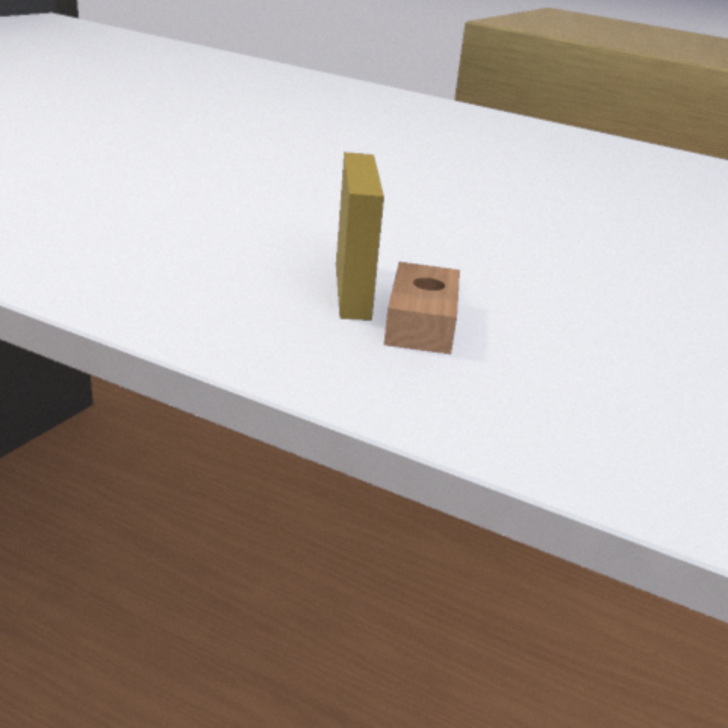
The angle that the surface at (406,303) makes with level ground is 2 deg.
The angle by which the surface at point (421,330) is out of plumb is 0 deg.
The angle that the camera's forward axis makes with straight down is 62 deg.
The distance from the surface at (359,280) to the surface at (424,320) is 5.9 cm.
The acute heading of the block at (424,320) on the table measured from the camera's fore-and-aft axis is 4 deg.
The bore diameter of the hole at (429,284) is 2.3 cm.
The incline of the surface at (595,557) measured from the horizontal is 90 deg.
